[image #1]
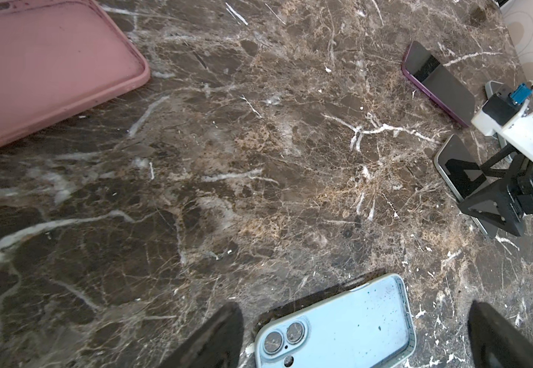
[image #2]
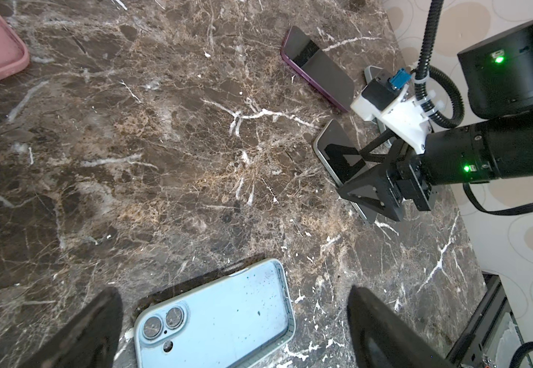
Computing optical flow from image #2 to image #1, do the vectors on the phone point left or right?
right

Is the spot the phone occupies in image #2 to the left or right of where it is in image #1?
left

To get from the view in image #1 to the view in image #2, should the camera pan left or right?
right

